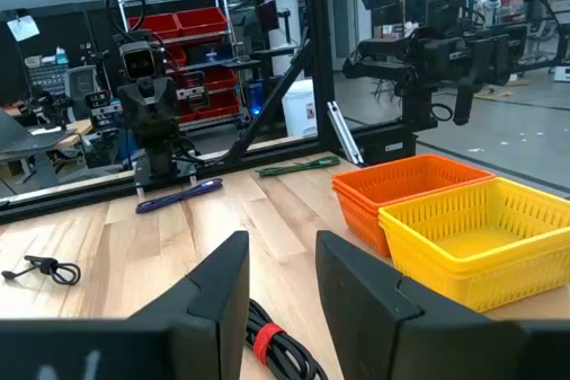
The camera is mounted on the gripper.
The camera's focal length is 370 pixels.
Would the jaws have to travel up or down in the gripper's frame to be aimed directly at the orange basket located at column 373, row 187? For pointing at the orange basket located at column 373, row 187, the required vertical shift in the gripper's frame is down.
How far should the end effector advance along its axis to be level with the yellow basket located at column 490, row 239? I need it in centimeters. I'd say 25.9 centimeters.
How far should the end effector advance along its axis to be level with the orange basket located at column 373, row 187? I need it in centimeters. I'd say 37.4 centimeters.
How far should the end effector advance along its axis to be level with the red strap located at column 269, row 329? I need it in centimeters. I'd say 14.5 centimeters.
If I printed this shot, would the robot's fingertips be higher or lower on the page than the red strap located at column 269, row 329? The robot's fingertips are higher in the shot.
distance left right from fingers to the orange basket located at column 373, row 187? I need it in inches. Roughly 6.1 inches right.
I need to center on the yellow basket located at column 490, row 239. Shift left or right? Going by the photo, right.
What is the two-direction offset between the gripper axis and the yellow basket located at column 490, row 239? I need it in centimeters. Move the gripper 25.2 centimeters right and 13.6 centimeters down.
